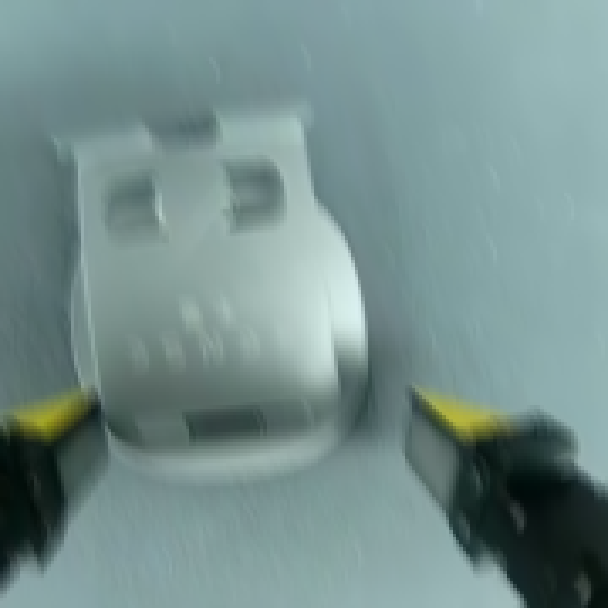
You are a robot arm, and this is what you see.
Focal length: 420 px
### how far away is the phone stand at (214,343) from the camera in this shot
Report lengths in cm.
9.9 cm

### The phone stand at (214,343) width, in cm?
8.5 cm

